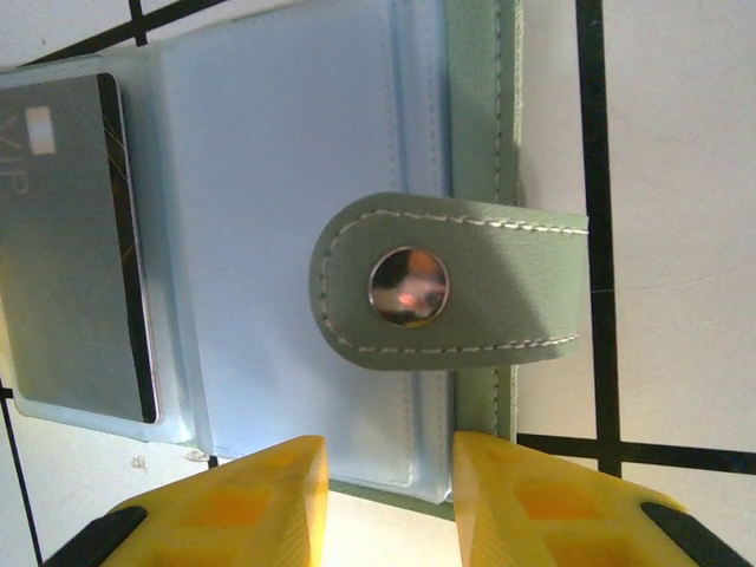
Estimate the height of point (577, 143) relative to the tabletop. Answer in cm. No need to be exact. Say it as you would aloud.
Zero centimetres.

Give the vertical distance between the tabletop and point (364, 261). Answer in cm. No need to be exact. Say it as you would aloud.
Three centimetres.

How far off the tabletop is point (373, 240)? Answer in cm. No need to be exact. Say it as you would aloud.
Three centimetres.

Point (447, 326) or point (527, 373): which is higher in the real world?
Point (447, 326).

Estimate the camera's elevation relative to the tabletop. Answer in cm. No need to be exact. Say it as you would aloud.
Nine centimetres.

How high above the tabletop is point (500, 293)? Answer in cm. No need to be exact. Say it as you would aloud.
Two centimetres.

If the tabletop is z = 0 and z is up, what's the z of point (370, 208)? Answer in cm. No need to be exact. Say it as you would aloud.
Three centimetres.

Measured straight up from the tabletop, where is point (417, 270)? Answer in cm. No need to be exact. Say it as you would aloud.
Three centimetres.

